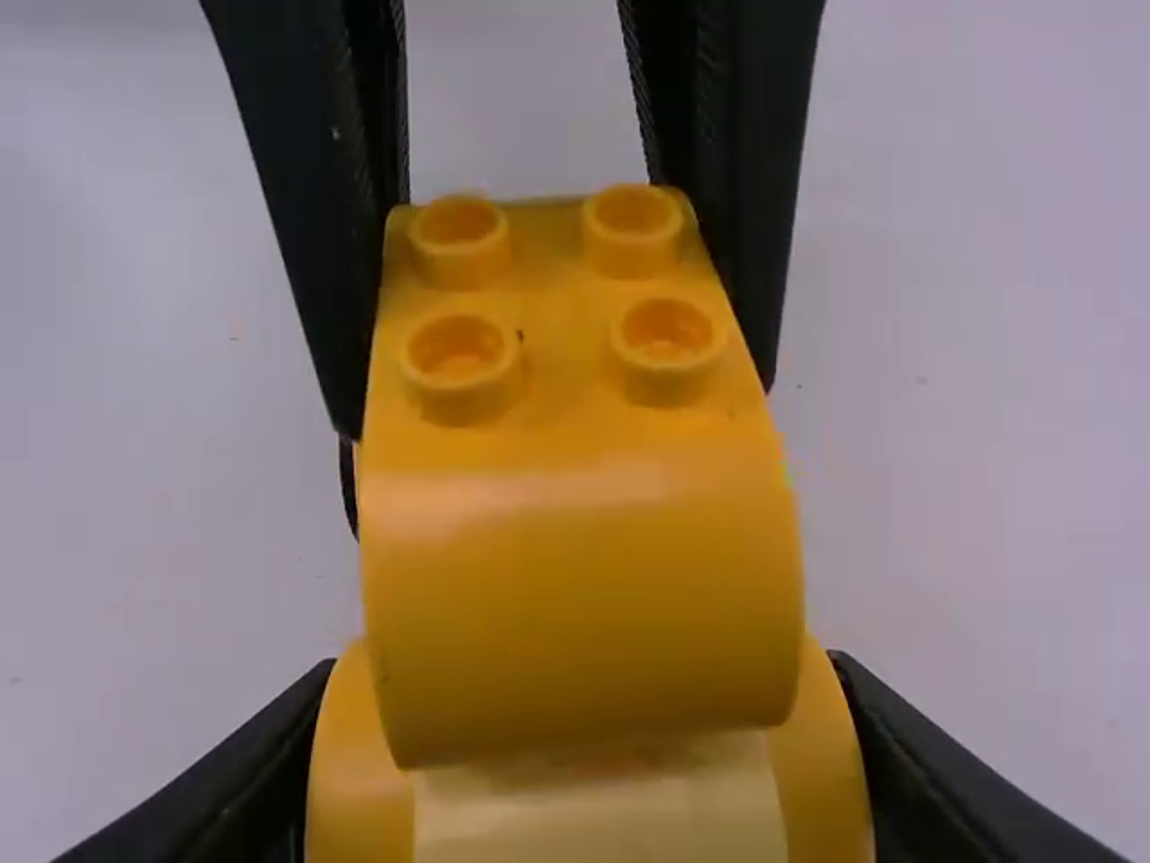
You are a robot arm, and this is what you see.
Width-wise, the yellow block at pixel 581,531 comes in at 3.4 cm.
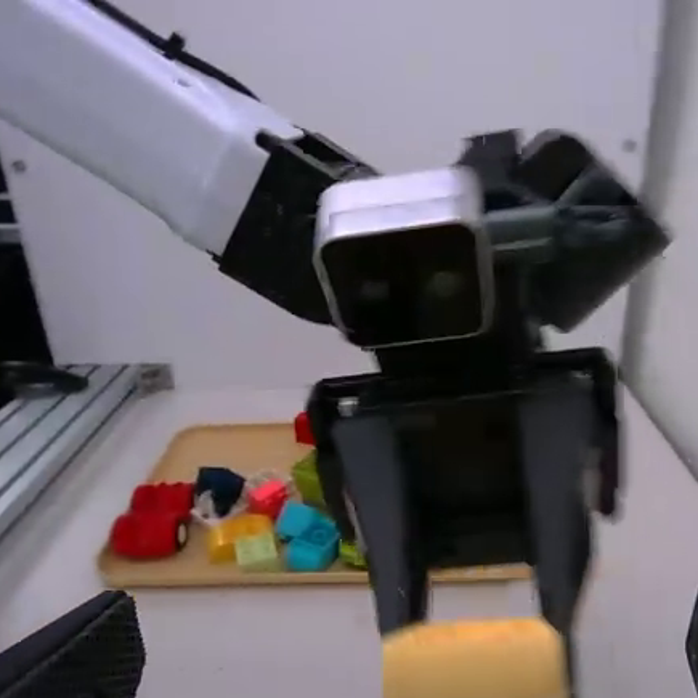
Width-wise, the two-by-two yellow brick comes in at 5.9 cm.
